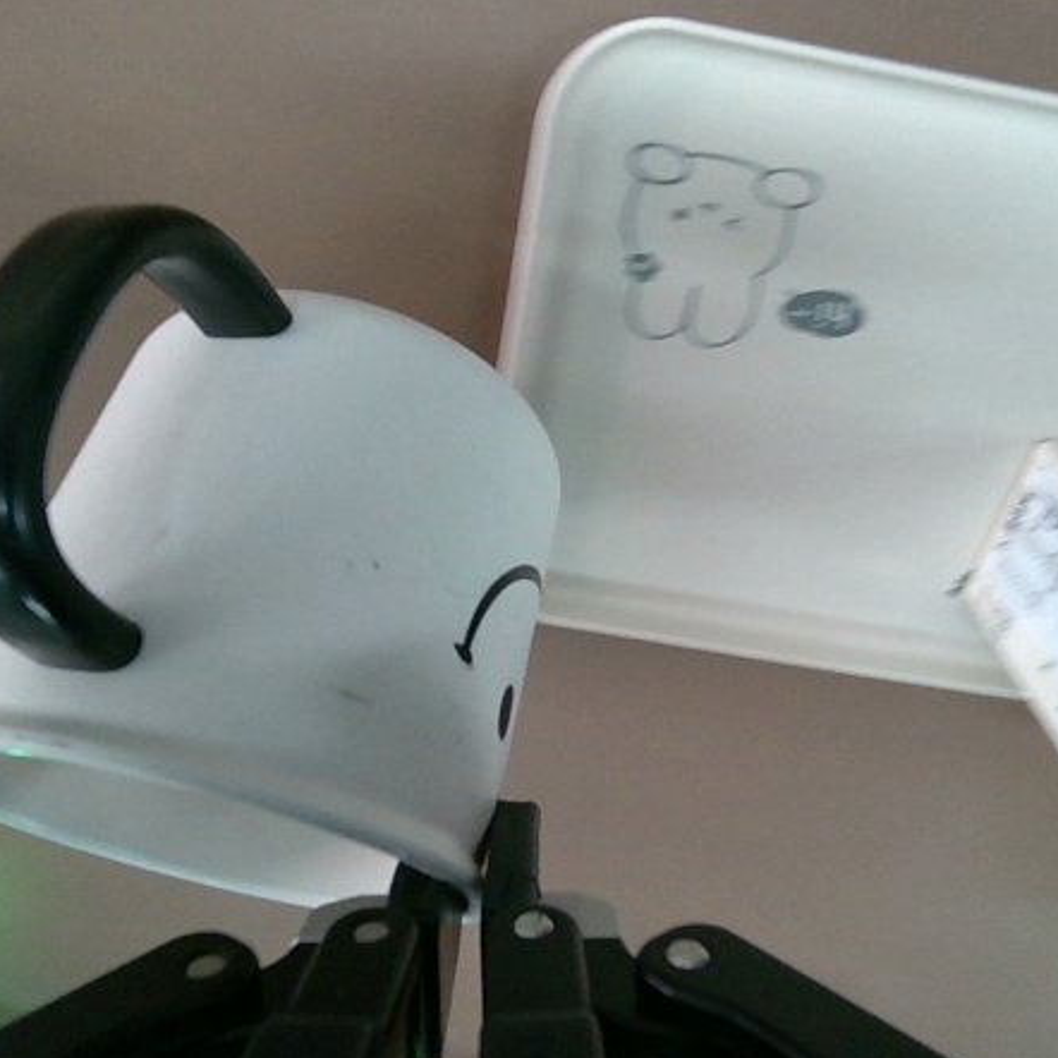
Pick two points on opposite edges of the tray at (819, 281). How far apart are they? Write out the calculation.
Actual size ≈ 22.3 cm
Edges: (855, 671), (954, 76)
Size in pixels = sqrt((954 - 855)^2 + (671 - 76)^2) = 603 px
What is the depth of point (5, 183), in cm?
30.4
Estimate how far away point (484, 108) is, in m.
0.286
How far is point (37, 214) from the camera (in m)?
0.309
